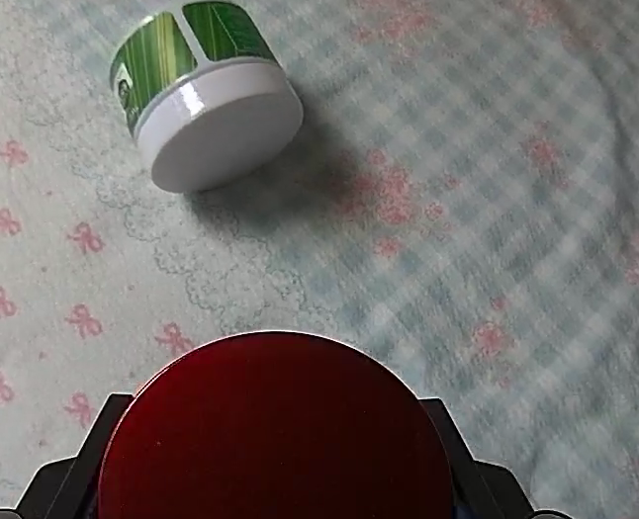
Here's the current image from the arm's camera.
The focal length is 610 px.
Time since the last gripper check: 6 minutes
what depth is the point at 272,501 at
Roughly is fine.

Its depth is about 0.08 m.

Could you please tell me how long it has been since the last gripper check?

6 minutes

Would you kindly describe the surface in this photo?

It is a pale, patterned fabric that looks like a bedspread or tablecloth.

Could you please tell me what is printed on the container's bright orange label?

The label is green, not orange.

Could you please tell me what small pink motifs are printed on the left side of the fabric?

Small pink bows

